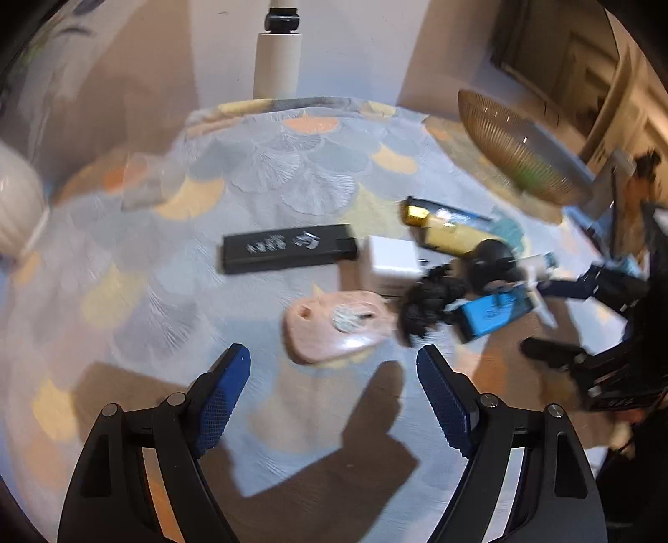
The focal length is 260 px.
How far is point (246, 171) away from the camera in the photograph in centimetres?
17.8

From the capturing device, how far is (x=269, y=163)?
181mm

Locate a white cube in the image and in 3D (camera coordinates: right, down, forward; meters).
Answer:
(395, 263), at (0.033, -0.008, 0.131)

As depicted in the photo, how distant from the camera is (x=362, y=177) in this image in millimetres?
194

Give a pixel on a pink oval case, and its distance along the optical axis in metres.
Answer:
[336, 326], 0.126 metres

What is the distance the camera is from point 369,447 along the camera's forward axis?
101 millimetres

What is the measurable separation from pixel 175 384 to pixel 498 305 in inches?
7.68

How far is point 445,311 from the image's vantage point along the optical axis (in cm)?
13.9

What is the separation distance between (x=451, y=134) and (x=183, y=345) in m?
0.411

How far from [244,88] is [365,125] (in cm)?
17.1

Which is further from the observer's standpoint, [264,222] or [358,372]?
[264,222]

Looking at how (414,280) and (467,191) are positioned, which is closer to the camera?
(414,280)

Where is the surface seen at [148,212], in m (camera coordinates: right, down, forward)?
(-0.137, -0.049, 0.153)

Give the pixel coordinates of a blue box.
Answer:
(493, 313)

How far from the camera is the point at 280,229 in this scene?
14.9 cm

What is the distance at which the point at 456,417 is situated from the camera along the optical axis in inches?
2.70

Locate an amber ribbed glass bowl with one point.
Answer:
[518, 155]

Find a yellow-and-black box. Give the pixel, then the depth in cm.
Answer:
[449,228], 17.1 cm

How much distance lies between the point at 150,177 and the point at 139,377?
0.167 meters

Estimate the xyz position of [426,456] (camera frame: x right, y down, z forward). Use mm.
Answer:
(48, 90, 100)

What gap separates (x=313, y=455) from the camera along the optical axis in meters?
0.096

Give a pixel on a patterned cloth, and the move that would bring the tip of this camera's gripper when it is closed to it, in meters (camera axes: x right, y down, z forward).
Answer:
(267, 167), offset (-0.048, -0.119, 0.049)
